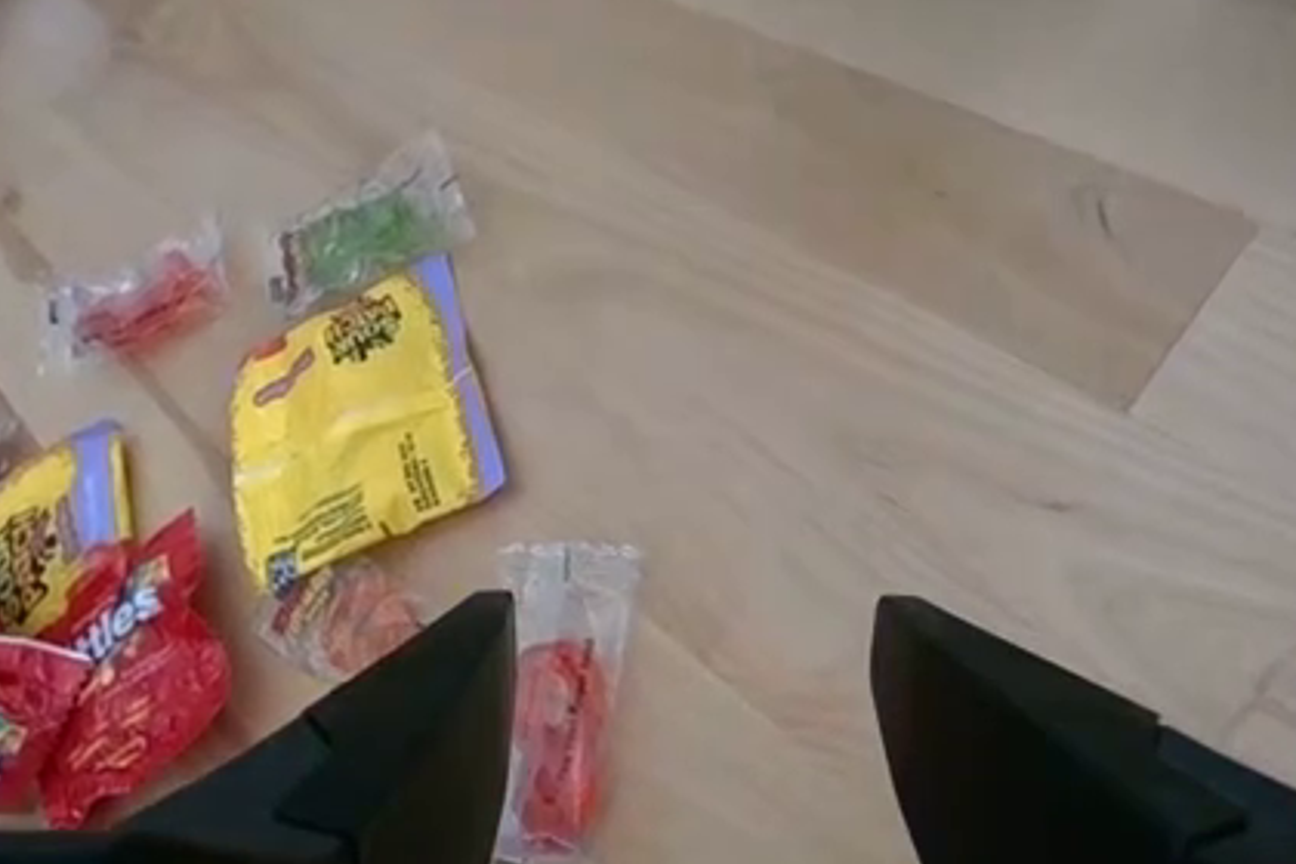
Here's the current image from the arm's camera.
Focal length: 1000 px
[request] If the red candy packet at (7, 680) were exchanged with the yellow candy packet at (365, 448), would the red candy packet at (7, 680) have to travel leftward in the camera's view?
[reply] No.
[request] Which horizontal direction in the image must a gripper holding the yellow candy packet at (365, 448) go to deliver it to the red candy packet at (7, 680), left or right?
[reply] Left.
